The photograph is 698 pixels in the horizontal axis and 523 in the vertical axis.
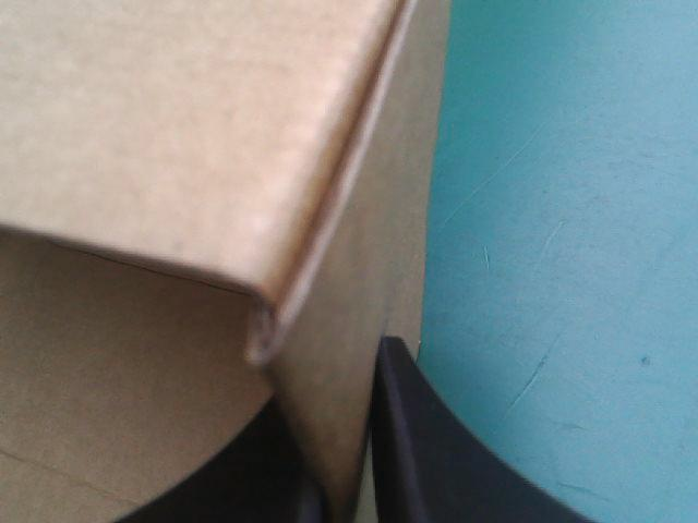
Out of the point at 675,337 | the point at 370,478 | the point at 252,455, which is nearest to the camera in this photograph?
the point at 252,455

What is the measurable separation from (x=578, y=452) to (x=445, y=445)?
0.459 ft

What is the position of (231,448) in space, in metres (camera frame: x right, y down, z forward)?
(-0.016, 0.030, 0.077)

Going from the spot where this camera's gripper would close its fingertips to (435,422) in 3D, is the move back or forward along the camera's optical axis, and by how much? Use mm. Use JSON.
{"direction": "back", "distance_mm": 38}

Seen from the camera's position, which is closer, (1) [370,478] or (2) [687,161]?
(1) [370,478]

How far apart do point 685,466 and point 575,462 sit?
1.35 inches

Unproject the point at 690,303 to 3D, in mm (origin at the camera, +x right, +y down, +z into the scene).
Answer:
(127, 25, 201)

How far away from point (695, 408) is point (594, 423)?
0.033 m

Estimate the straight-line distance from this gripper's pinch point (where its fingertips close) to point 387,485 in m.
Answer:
0.037

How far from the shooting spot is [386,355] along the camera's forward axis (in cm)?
10.7

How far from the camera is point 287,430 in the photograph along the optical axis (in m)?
0.080

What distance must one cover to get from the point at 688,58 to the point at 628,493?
0.614 ft

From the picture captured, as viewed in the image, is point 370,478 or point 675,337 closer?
point 370,478

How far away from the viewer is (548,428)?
198mm

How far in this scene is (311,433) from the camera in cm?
7.1

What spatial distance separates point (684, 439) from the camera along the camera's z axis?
0.184 m

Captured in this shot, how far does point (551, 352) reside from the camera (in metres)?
0.208

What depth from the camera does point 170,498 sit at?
6.3cm

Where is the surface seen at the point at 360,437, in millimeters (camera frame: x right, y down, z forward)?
(2, 37, 98)

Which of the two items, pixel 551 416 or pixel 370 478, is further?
pixel 551 416

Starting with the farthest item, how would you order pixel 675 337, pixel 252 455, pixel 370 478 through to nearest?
pixel 675 337 > pixel 370 478 > pixel 252 455

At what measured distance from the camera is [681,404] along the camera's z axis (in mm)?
188

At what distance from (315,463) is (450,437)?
0.070ft

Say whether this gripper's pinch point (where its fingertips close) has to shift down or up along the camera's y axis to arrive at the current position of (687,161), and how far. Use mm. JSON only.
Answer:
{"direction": "up", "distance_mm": 63}

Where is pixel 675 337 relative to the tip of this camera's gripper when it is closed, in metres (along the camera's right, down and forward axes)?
(0.118, 0.005, 0.075)

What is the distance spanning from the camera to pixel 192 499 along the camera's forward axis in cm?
6.3
